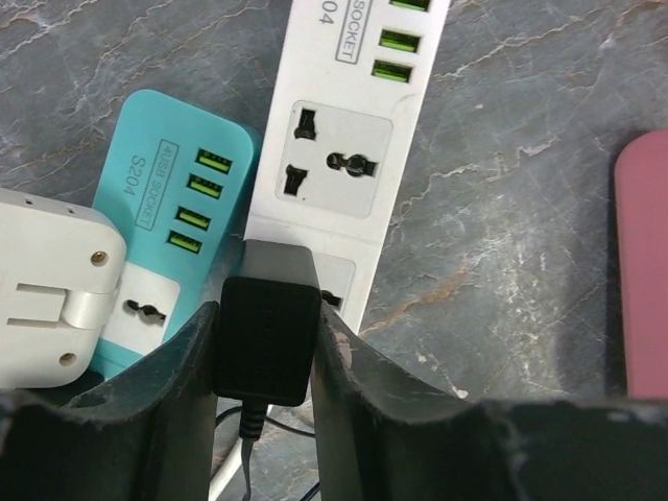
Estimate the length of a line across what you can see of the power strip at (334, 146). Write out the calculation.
Physical span ≈ 4.8 cm
Edge pixels: (267, 128), (404, 165)
Span in the image = √((404 - 267)² + (165 - 128)²) = 142 px
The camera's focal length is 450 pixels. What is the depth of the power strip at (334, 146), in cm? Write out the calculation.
Depth = focal length × physical span / span in the image = 450 × 4.8 / 142 = 15.2 cm
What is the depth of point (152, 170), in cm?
15.9
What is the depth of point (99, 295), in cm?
15.6
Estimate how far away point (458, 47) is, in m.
0.169
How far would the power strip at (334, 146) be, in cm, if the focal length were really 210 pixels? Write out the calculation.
Depth = focal length × physical span / span in the image = 210 × 4.8 / 142 = 7.1 cm
